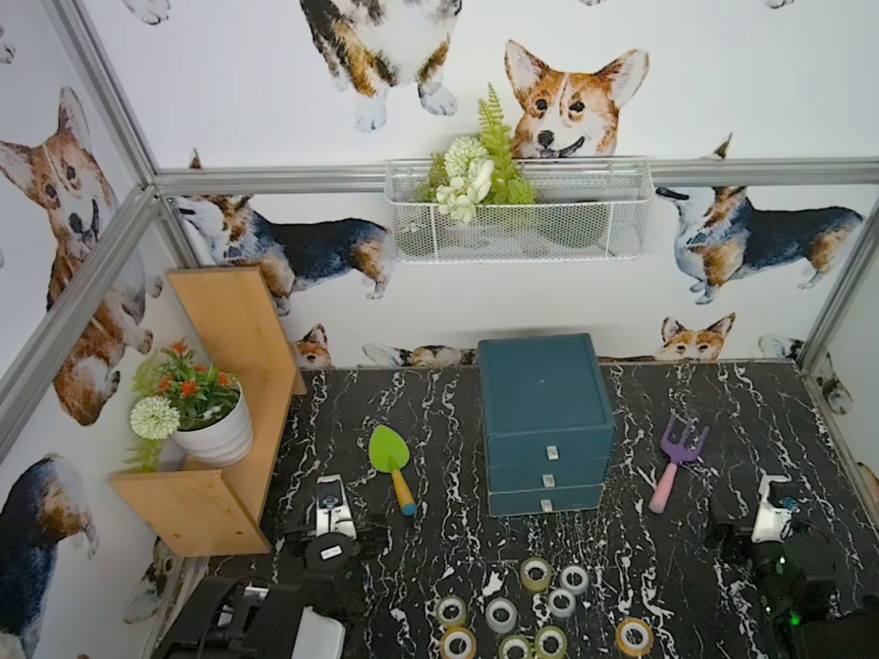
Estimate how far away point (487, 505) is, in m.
0.981
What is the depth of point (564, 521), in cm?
101.2
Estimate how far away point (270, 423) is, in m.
1.059
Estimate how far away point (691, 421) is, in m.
1.149
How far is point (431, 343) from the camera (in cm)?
123.1
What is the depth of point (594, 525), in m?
1.005
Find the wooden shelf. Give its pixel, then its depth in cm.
(250, 333), 107.3 cm
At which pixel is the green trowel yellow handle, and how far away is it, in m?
(388, 451), 1.100 m
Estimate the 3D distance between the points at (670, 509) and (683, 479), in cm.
7.4
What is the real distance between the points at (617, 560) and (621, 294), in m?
0.507
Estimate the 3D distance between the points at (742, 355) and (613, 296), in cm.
34.2
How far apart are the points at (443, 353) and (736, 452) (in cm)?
61.1
